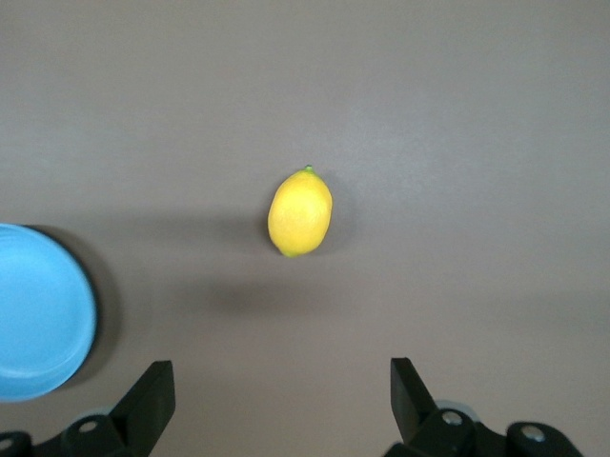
Quick one: depth of the surface at (303, 268)? Measure in millimetres.
about 412 millimetres

Less than 600 millimetres from the camera: is that where the surface at (469, 213) is?
yes

From the camera, how far is the surface at (487, 364)? Measure in millimetres.
about 416 millimetres

Looking at this photo, what's the depth of the surface at (524, 141)? Measure in millimetres.
about 391 millimetres

What's the camera's distance to the surface at (264, 149)? Measure in millimetres.
about 401 millimetres

Estimate how far from the lens the surface at (151, 161) is. Measure in millimetres.
about 405 millimetres

